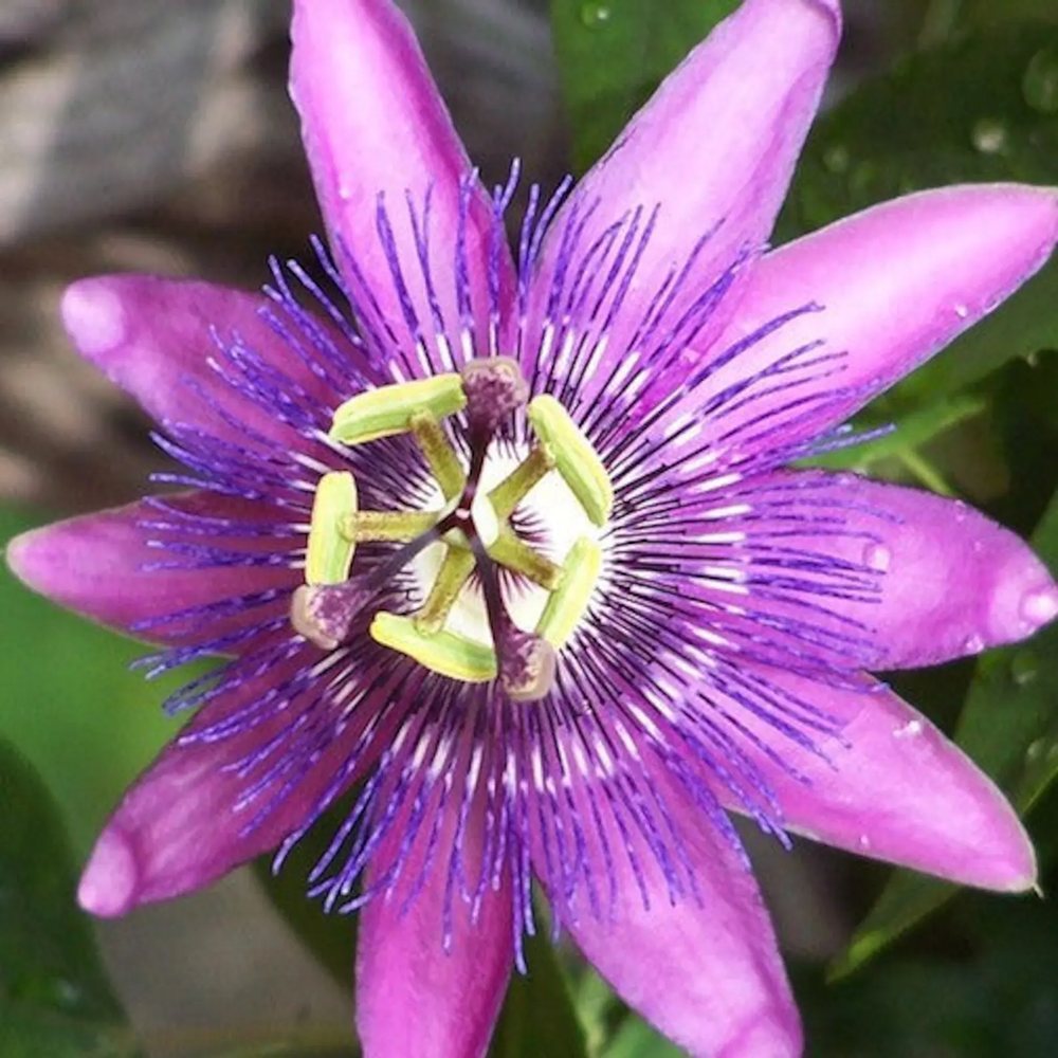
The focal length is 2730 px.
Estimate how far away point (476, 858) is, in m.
0.255
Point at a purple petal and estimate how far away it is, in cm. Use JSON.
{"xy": [891, 787], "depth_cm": 25.0}
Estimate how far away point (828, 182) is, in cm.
28.9
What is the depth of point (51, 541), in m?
0.257
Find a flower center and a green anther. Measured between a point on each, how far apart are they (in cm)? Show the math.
Flower center: pixel (462, 531), depth ≈ 24.6 cm
Green anther: pixel (396, 408), depth ≈ 24.0 cm
Gap in the image plane ≈ 1.2 cm
Depth gap = 24.6 - 24.0 = 0.6 cm
Straight-line distance = √(gap in the image plane² + depth gap²) = √(1.2² + 0.6²) = 1.3 cm
